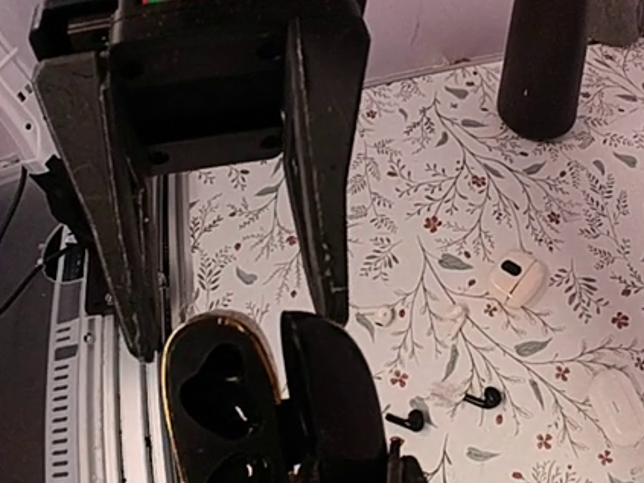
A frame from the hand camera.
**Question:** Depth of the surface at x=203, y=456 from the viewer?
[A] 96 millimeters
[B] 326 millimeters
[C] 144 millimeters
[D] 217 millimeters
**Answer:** [A]

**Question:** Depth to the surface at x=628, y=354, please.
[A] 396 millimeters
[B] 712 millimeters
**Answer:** [A]

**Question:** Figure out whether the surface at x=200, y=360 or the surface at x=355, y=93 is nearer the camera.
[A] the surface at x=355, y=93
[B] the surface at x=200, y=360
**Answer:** [B]

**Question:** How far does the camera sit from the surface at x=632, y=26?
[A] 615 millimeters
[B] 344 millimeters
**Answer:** [A]

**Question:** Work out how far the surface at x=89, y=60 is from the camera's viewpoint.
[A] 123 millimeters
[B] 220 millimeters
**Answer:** [A]

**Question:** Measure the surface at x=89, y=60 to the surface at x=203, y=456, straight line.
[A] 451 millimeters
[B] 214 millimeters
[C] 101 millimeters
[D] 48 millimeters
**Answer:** [C]

